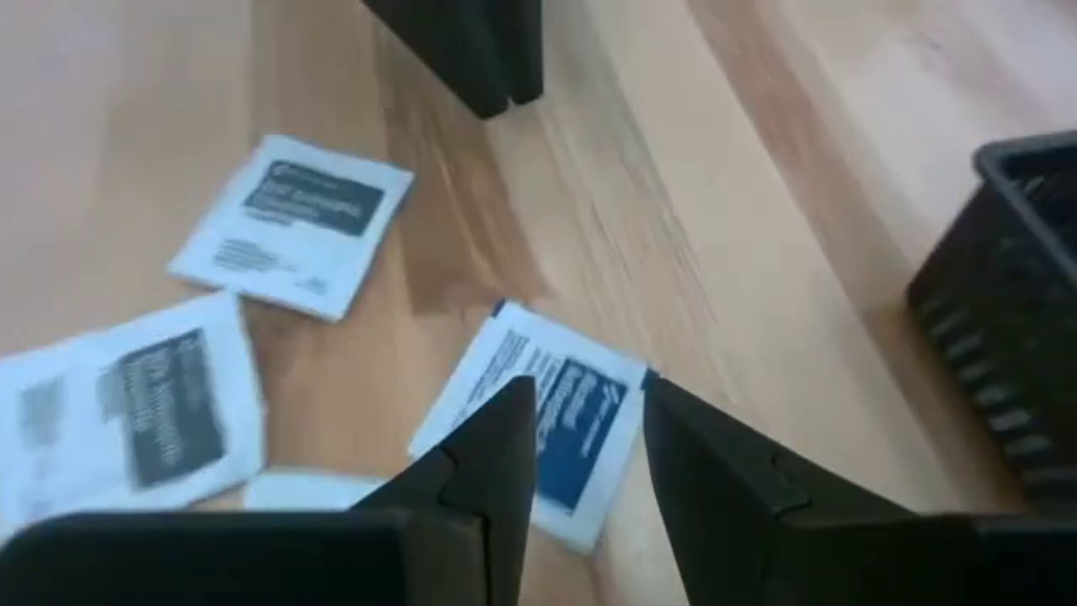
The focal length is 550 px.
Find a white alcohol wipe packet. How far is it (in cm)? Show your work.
Location: (281, 244)
Opposite edges: (216, 202), (376, 248)
Apparent span = √((376 − 216)² + (248 − 202)²) = 166 px
Physical span ≈ 5.3 cm
Distance = focal length × physical span / apparent span = 550 × 5.3 / 166 = 17.6 cm
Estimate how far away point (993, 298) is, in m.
0.135
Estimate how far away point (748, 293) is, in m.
0.169
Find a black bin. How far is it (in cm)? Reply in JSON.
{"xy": [993, 288], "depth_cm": 13.4}
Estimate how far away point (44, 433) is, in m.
0.132
